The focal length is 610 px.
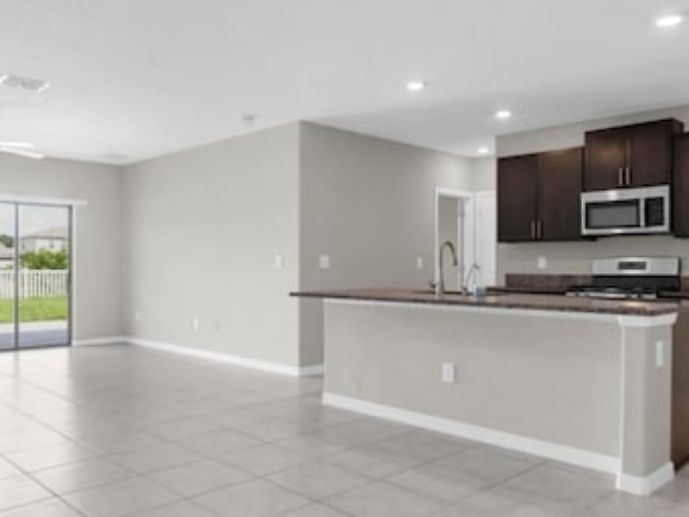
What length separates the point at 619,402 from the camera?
3.57 m

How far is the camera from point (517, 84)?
517cm

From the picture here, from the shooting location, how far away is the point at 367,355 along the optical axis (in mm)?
4840

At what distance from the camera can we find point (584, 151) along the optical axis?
20.8ft

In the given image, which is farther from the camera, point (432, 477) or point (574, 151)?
point (574, 151)

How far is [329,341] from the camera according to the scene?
5133 millimetres

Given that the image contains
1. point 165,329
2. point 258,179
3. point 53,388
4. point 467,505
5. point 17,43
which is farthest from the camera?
point 165,329

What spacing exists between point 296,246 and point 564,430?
3355 mm

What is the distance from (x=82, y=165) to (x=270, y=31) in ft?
19.4

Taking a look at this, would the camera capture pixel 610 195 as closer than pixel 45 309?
Yes

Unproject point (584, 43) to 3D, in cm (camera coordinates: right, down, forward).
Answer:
(159, -144, 423)

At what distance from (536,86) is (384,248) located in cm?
273

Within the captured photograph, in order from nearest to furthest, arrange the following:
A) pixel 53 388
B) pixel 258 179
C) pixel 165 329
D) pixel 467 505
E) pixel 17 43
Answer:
pixel 467 505, pixel 17 43, pixel 53 388, pixel 258 179, pixel 165 329

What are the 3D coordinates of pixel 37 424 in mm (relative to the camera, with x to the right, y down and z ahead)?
(-2283, 1231, 4354)

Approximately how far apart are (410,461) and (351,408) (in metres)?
1.28

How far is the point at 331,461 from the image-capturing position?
12.0 feet

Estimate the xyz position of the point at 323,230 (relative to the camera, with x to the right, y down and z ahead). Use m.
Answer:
(-0.25, -0.31, 6.58)

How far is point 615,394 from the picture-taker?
3.59m

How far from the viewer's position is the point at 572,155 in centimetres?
646

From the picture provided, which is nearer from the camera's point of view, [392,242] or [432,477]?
[432,477]

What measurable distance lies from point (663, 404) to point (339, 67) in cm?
309

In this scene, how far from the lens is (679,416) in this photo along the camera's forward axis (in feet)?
12.4

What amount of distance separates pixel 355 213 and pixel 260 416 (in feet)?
9.79
